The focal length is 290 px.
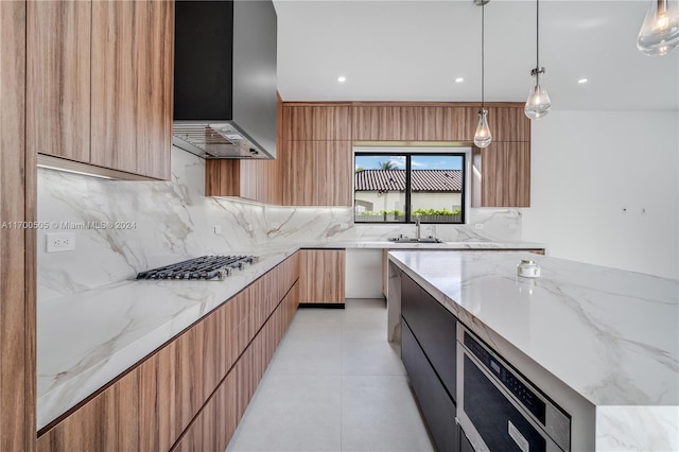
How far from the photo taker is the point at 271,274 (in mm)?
2340

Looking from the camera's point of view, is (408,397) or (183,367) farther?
(408,397)

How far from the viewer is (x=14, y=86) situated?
0.54 m

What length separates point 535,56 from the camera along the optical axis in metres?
2.94

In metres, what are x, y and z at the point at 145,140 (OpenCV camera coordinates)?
(-0.75, -0.33, 1.13)

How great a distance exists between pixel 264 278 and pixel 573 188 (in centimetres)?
490

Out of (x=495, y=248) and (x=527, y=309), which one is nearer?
(x=527, y=309)

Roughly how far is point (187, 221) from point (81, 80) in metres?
1.47

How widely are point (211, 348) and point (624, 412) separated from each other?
1294 millimetres

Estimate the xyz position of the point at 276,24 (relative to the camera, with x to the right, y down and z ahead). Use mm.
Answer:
(-508, -1619, 2350)

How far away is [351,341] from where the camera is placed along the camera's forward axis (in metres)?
2.89

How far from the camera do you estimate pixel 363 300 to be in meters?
4.43

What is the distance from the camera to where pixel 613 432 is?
0.48m

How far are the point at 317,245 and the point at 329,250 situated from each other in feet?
0.57

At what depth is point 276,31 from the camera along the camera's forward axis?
236 cm

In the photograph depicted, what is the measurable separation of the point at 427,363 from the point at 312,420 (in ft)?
2.54

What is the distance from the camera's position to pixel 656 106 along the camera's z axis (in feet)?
14.3

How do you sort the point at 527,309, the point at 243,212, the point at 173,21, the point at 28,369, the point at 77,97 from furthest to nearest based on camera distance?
the point at 243,212 → the point at 173,21 → the point at 527,309 → the point at 77,97 → the point at 28,369

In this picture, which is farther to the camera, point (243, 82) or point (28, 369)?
point (243, 82)

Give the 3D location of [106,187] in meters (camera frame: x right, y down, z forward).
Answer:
(-1.15, -0.19, 1.44)

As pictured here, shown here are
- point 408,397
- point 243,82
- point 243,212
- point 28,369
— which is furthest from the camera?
point 243,212

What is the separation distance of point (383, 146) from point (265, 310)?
3.31 meters

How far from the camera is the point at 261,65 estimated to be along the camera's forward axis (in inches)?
79.0
